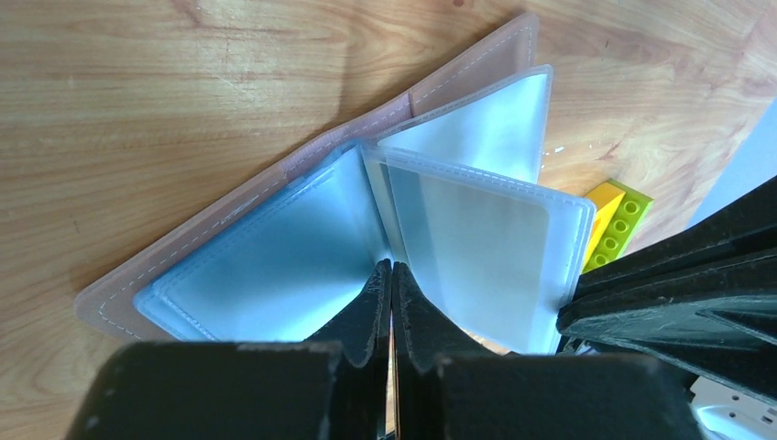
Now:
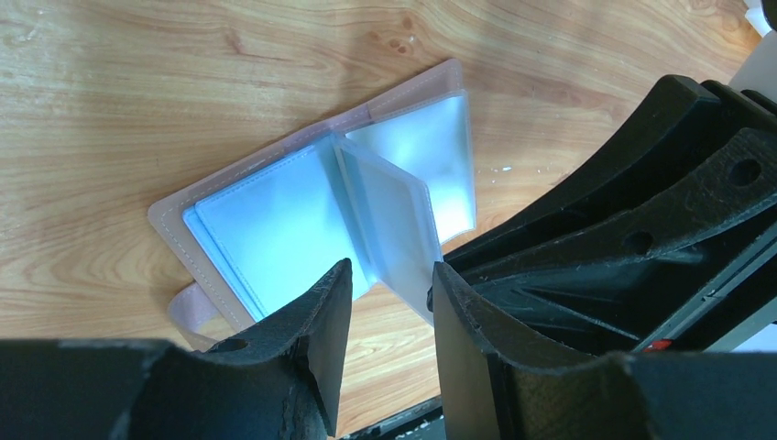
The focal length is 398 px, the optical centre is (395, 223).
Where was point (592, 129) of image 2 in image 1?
[652, 89]
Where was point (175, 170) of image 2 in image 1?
[112, 234]
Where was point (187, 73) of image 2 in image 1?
[104, 72]
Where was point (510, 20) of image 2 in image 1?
out of view
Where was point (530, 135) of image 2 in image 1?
[591, 105]
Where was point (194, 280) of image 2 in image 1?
hidden
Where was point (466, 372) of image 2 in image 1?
on the gripper
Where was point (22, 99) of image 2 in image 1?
out of view
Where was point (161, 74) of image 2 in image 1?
[50, 78]
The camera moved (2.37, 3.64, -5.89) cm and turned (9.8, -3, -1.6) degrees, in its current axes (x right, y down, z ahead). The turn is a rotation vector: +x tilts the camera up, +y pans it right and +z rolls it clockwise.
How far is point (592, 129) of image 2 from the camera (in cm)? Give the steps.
In image 1: (652, 89)
Lens distortion: small
Without the rotation = (652, 89) rotated by (-9.8, 3, 1.6) degrees = (674, 165)
Shift in x = 674 - 592 = 82 px
Pixels from centre = 674 - 395 = 279 px
Depth = (focal length * move right - pixels from centre * move ahead) / shift = (398 * 2.37 - 279 * (-5.89)) / 82 = (943.26 - (-1643.31)) / 82 = 2586.57 / 82 = 31.5 cm
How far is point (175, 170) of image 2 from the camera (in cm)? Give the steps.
In image 1: (112, 234)
Lens distortion: small
Without the rotation = (112, 234) rotated by (-9.8, 3, 1.6) degrees = (137, 294)
Shift in y = 294 - 170 = 124 px
Pixels from centre = 294 - 223 = 71 px
Depth = (focal length * move down - pixels from centre * move ahead) / shift = (398 * 3.64 - 71 * (-5.89)) / 124 = (1448.72 - (-418.19)) / 124 = 1866.91 / 124 = 15.1 cm
